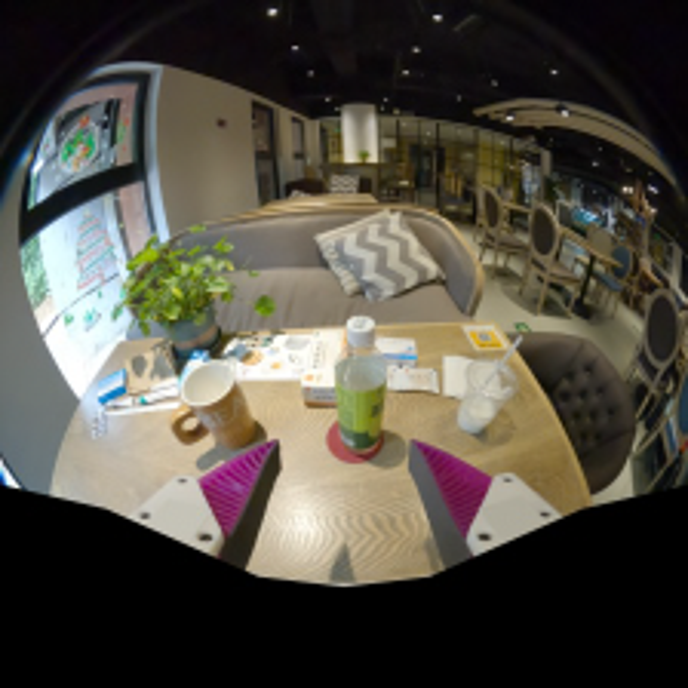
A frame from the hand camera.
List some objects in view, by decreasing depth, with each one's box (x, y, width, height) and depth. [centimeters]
dark tufted chair: [286, 178, 40, 19], 352.2 cm
wooden dining chair: [479, 187, 49, 83], 233.4 cm
wooden dining chair: [519, 203, 61, 113], 161.4 cm
gray sofa: [178, 206, 304, 126], 143.8 cm
gray zigzag pillow: [335, 215, 107, 86], 118.1 cm
yellow card: [464, 326, 40, 24], 60.8 cm
white cardboard box: [375, 338, 43, 31], 53.4 cm
white napkin: [442, 356, 31, 43], 51.8 cm
green potted plant: [111, 224, 162, 135], 44.1 cm
red round coaster: [326, 421, 58, 43], 41.2 cm
brown ceramic mug: [172, 359, 83, 89], 37.6 cm
clear cup with straw: [458, 338, 64, 95], 35.7 cm
green plastic bottle: [335, 316, 52, 139], 29.3 cm

